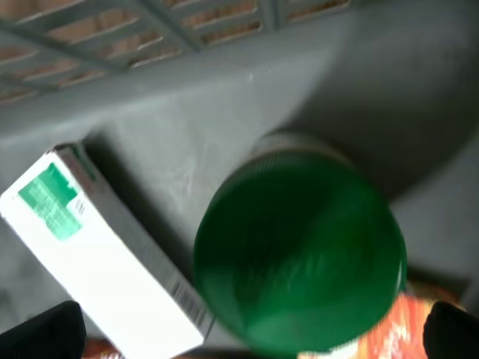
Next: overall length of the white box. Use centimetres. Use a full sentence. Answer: In the real world, the longest dimension of the white box is about 12.4cm.
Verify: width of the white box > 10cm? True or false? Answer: false
